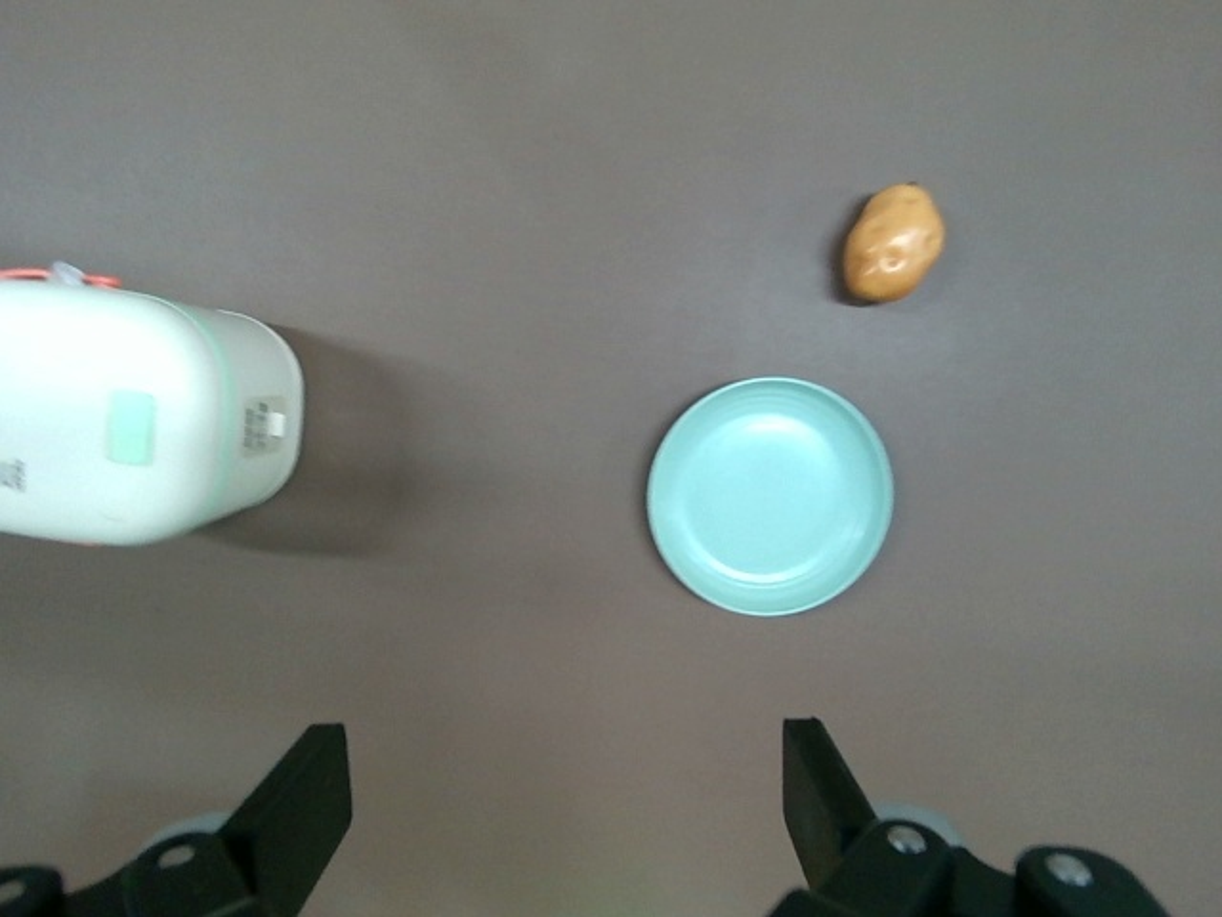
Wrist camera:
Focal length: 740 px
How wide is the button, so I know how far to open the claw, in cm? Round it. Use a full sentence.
The button has a width of 3 cm.
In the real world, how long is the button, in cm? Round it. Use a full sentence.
The estimate for the length of the button is 4 cm.
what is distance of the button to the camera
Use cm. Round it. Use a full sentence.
The button has a depth from the camera of 44 cm.
